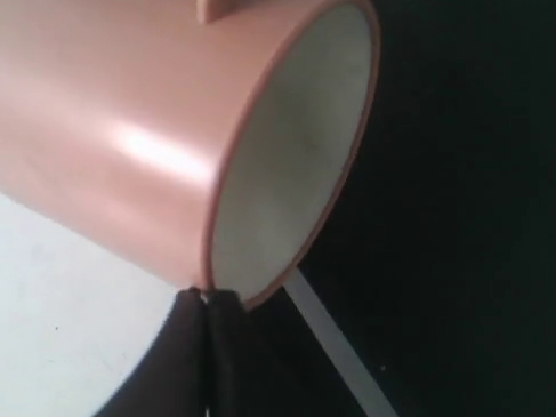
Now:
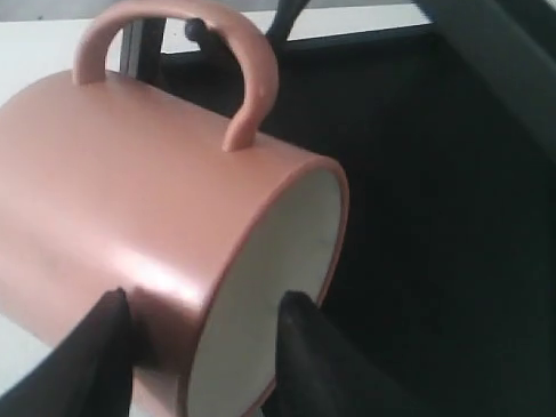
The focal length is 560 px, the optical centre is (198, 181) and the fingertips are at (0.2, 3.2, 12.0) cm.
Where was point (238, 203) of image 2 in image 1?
[232, 81]
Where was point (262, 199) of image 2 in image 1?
[263, 65]
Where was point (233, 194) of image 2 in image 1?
[226, 66]
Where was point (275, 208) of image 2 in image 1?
[284, 66]
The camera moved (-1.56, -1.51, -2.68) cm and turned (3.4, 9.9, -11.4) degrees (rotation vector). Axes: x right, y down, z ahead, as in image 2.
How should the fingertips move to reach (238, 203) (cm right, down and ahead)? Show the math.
Match in image 1: (232, 81)
Lens distortion: small
With the camera's turn undone = (232, 81) rotated by (-3.4, -9.9, 11.4) degrees = (151, 114)
Parallax in y = 114 - 203 = -89 px
Pixels from centre = 114 - 181 = -67 px
Depth = (focal length * move down - pixels from centre * move ahead) / parallax = (560 * (-1.51) - (-67) * (-2.68)) / (-89) = (-845.6 - 179.56) / (-89) = -1025.16 / (-89) = 11.5 cm
Right of the camera = (x - centre x) * depth / focal length = (238 - 198) * 11.5 / 560 = 0.8 cm
Down from the camera = (y - centre y) * depth / focal length = (203 - 181) * 11.5 / 560 = 0.5 cm
Offset = (right, down, depth) - fingertips = (0.8, 0.5, 11.5) - (0.2, 3.2, 12.0) = (0.6, -2.7, -0.5) cm
Is that point where the fingertips would close? no
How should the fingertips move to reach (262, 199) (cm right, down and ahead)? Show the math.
Match in image 1: (263, 65)
Lens distortion: small
With the camera's turn undone = (263, 65) rotated by (-3.4, -9.9, 11.4) degrees = (184, 105)
Parallax in y = 105 - 199 = -94 px
Pixels from centre = 105 - 181 = -76 px
Depth = (focal length * move down - pixels from centre * move ahead) / parallax = (560 * (-1.51) - (-76) * (-2.68)) / (-94) = (-845.6 - 203.68) / (-94) = -1049.28 / (-94) = 11.2 cm
Right of the camera = (x - centre x) * depth / focal length = (262 - 198) * 11.2 / 560 = 1.3 cm
Down from the camera = (y - centre y) * depth / focal length = (199 - 181) * 11.2 / 560 = 0.4 cm
Offset = (right, down, depth) - fingertips = (1.3, 0.4, 11.2) - (0.2, 3.2, 12.0) = (1.1, -2.8, -0.8) cm
Is that point where the fingertips would close? no
